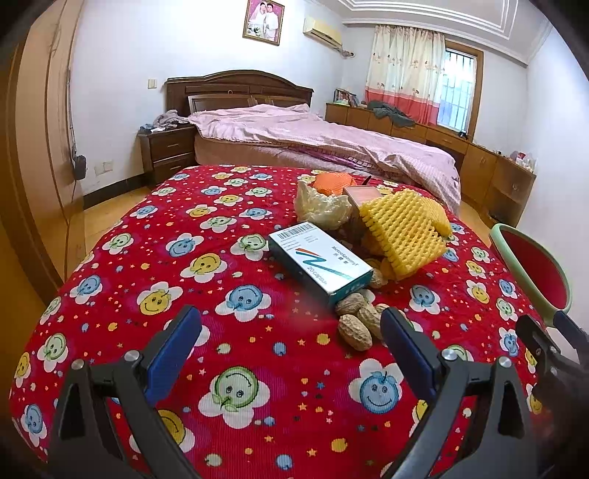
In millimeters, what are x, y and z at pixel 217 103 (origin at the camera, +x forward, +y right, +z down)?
(1805, -716, -1354)

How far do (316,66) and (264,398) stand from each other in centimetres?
368.4

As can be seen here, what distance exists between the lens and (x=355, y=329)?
13.6 cm

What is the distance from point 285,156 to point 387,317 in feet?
3.694

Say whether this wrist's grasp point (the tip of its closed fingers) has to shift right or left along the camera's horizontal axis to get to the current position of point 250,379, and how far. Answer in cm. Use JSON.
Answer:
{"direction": "left", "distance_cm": 2.4}

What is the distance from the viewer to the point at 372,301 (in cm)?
17.4

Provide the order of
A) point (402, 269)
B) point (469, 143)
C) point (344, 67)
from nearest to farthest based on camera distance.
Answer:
point (402, 269) → point (469, 143) → point (344, 67)

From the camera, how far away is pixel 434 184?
719mm

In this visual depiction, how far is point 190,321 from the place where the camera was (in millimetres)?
99

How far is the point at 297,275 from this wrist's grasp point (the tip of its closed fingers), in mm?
55

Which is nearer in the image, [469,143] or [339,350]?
[339,350]

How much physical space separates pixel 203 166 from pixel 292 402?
1.521ft

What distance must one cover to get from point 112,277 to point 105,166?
1.927 m

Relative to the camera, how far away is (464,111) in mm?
2202

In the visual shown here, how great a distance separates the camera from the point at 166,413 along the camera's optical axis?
0.282ft

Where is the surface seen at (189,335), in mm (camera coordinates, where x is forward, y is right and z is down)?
(96, -50, 45)

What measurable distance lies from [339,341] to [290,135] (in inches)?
50.57

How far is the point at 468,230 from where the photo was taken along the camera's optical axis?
0.301 meters

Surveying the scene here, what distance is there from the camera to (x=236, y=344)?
134 mm

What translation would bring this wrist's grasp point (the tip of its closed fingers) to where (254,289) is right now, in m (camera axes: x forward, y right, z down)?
(0.047, -0.029, 0.002)

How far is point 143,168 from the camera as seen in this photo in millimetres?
1634

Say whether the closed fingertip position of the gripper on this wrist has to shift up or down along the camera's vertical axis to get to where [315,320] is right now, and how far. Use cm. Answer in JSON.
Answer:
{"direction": "down", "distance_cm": 2.0}

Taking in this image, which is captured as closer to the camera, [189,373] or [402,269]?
[189,373]

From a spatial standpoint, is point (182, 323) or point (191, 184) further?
point (191, 184)

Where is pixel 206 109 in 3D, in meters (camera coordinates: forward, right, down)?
(1.752, -0.791, -1.250)

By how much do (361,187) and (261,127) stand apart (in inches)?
54.22

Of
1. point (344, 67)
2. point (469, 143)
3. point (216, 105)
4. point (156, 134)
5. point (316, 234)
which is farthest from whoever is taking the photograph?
point (344, 67)
